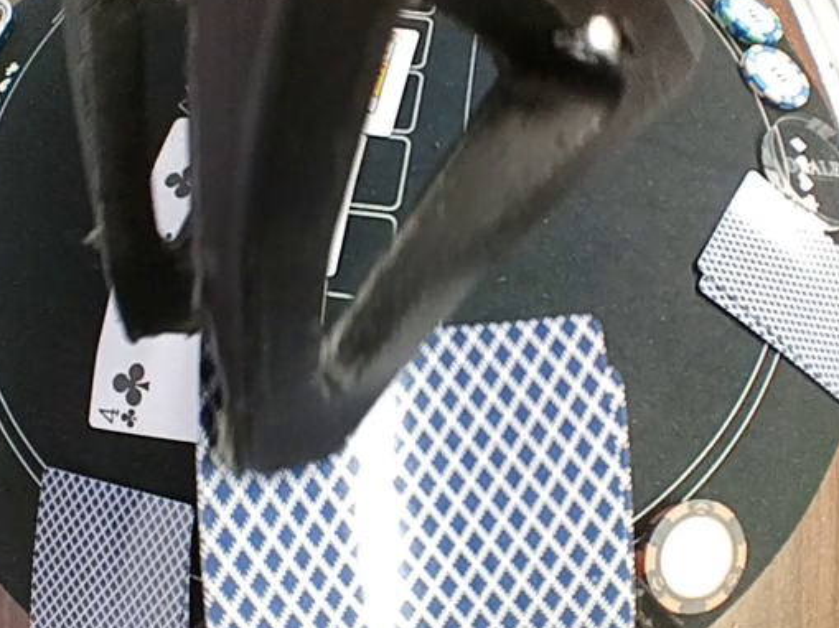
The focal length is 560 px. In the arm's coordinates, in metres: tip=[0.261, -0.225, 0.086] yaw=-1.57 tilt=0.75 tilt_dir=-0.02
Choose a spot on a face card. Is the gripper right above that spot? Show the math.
Face card: at (145, 379)
Spot straight below the gripper: (442, 597)
Error right in the image ≈ -0.103 m
Error up in the image ≈ 0.053 m
Image right, in the arm's axes = (cos(yaw), sin(yaw)) = (cos(-1.57), sin(-1.57)) = (0.001, -1.000)
Image up, in the arm's axes = (-sin(yaw), cos(yaw)) = (1.000, 0.001)
Move = error right × image right + error up × image up = -0.103 × (0.001, -1.000) + 0.053 × (1.000, 0.001) = (0.053, 0.103) m
Target = tip + move = (0.261, -0.225) + (0.053, 0.103) = (0.314, -0.122) m
Distance to move = √(0.053² + 0.103²) = 0.116 m
Lined up (within 0.02 m)? 0.116 ≥ 0.02, so no
